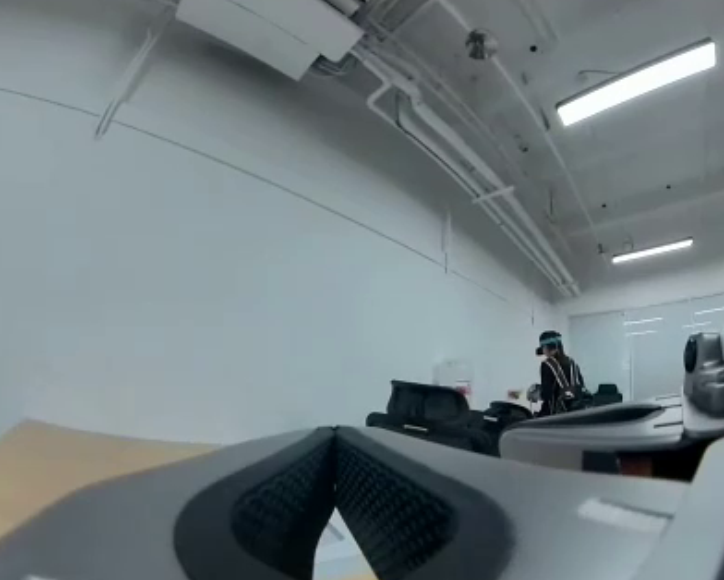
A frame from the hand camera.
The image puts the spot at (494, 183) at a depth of 2.4 m.
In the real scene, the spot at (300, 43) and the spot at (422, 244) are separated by 1.8 m, point to point.
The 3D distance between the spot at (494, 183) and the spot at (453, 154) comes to 0.5 m.
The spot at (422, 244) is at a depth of 2.4 m.
